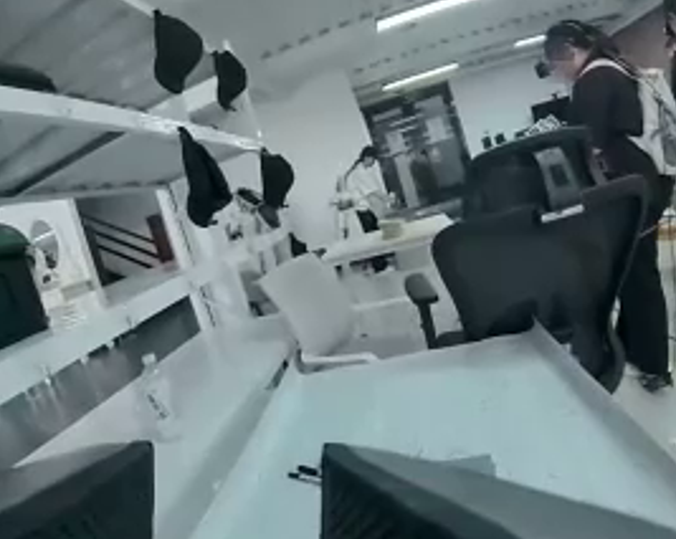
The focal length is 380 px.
1. nearer the camera? the surface at 110,74 or the surface at 72,284
(a) the surface at 72,284
(b) the surface at 110,74
(b) the surface at 110,74
2. nearer the camera? the surface at 317,428 or the surface at 289,13
(a) the surface at 289,13
(b) the surface at 317,428
(b) the surface at 317,428
3. nearer the camera? the surface at 563,137 or the surface at 249,244
(a) the surface at 563,137
(b) the surface at 249,244
(a) the surface at 563,137
4. How far away from the viewer does the surface at 150,223 sit?
(a) 4.5 metres
(b) 2.5 metres
(a) 4.5 metres
5. Measure the straight-line distance from the surface at 72,284 to the surface at 110,74.
(a) 2.7 metres
(b) 5.1 metres
(c) 1.4 metres
(d) 0.7 metres
(a) 2.7 metres
6. How far is the surface at 289,13 to the surface at 317,428?
(a) 3.8 metres
(b) 2.5 metres
(a) 3.8 metres
7. How far does the surface at 249,244 sit from the surface at 563,137?
(a) 0.5 metres
(b) 1.0 metres
(c) 0.2 metres
(b) 1.0 metres
